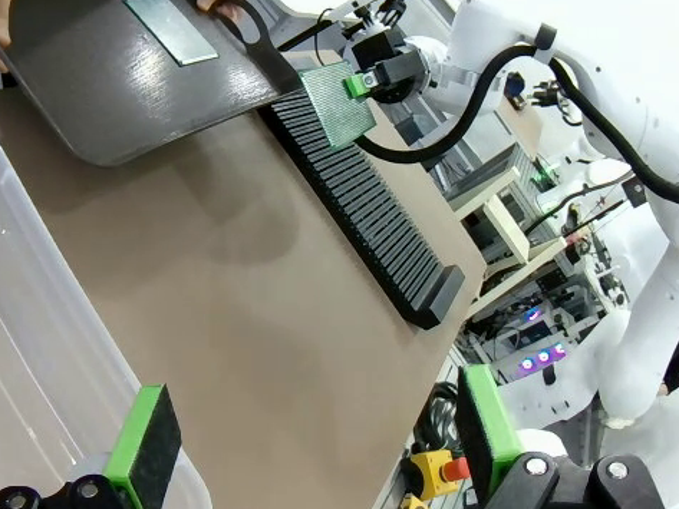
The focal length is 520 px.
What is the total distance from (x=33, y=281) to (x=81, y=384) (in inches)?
3.23

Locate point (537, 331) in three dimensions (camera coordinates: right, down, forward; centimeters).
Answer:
(118.4, 46.2, 293.8)

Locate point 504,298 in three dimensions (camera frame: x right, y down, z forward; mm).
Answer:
(971, 262, 2955)

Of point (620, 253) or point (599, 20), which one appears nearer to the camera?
point (620, 253)

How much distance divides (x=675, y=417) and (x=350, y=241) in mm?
3414

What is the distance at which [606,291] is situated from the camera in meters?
2.56

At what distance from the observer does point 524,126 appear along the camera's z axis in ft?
8.79

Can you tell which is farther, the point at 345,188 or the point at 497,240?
the point at 497,240

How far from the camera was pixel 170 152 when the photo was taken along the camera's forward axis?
58.1 centimetres

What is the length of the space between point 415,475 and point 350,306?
0.35 meters

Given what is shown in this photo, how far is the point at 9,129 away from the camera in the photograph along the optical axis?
0.42 m

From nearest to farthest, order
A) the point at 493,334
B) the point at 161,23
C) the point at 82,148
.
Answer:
the point at 82,148
the point at 161,23
the point at 493,334

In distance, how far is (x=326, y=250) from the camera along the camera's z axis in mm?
718

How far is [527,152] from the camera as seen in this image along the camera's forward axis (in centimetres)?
256.4

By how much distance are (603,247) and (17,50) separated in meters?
2.79

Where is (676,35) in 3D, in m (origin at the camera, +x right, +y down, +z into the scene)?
(2.602, -1.625, 3.125)

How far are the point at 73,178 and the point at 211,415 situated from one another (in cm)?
26.5

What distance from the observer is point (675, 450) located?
277.3cm

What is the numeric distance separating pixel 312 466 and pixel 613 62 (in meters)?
3.92

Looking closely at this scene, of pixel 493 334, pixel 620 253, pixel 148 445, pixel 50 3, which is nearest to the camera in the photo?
pixel 148 445

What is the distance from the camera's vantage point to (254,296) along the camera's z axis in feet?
1.88

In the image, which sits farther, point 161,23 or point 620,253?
point 620,253

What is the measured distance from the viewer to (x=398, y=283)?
77.1 centimetres
